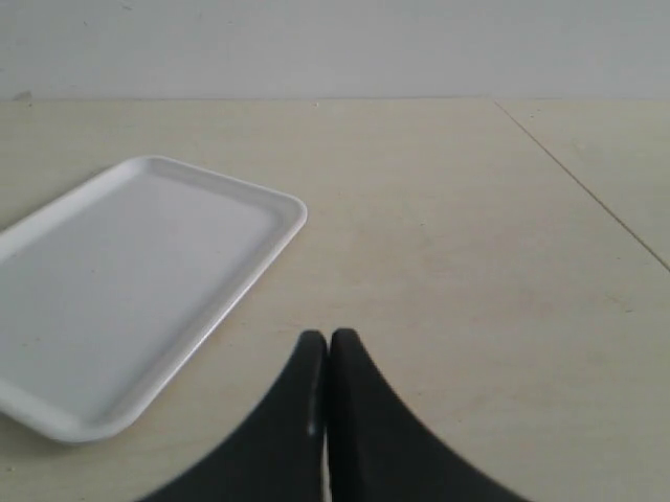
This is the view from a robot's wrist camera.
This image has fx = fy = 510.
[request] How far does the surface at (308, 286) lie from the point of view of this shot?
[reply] 37.6 centimetres
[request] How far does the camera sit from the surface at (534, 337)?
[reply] 34.9 centimetres
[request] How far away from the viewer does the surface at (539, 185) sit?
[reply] 51.7 centimetres
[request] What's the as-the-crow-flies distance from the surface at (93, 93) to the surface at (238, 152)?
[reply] 21.5 centimetres
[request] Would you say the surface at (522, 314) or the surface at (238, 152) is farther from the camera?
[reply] the surface at (238, 152)
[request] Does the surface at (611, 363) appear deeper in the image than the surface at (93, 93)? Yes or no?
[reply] no
